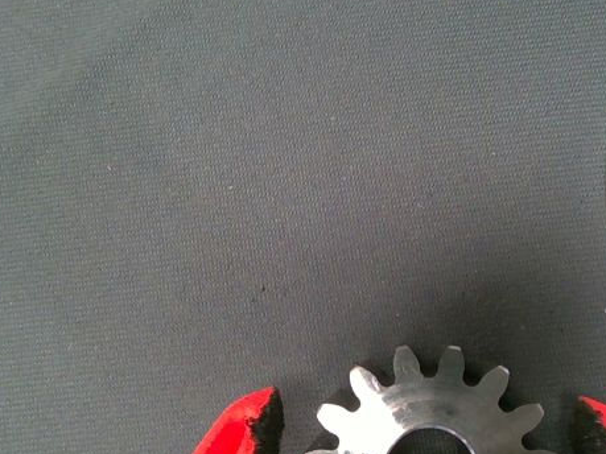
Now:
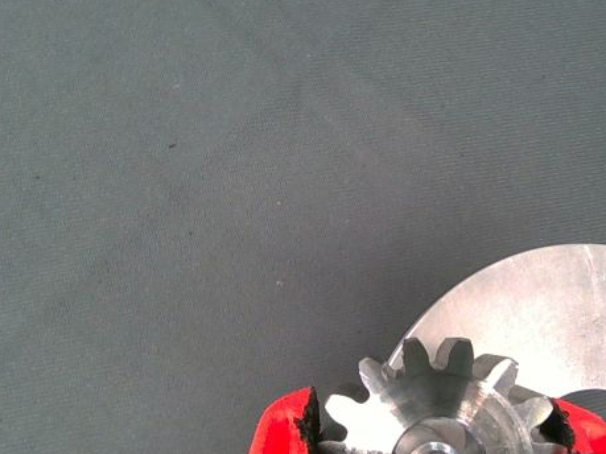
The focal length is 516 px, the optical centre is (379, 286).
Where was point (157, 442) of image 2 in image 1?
[356, 101]
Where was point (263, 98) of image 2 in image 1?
out of view
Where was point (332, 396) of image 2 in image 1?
on the gripper
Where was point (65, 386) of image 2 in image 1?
[252, 30]
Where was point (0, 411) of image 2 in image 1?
[180, 54]
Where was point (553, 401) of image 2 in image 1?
on the gripper
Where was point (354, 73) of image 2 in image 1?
out of view
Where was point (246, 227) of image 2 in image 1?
out of view
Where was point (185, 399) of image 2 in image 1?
[391, 53]
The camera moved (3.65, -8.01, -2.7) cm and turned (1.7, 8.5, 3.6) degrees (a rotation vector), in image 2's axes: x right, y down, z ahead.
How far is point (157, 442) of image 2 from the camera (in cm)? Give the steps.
Match in image 1: (356, 101)
Lens distortion: small
Corrected for the turn = (356, 101) rotated by (-1.7, -8.5, -3.6) degrees = (268, 119)
Shift in y = 119 − 442 = -323 px
Pixels from centre = 119 − 286 = -167 px
Depth = (focal length × move down − pixels from centre × move ahead) ÷ shift = (516 × (-8.01) − (-167) × (-2.7)) ÷ (-323) = (-4133.16 − 450.9) ÷ (-323) = -4584.06 ÷ (-323) = 14.2 cm
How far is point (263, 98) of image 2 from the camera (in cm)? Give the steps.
Match in image 1: out of view, so can't triangulate
Depth by eye ≈ 15.5 cm
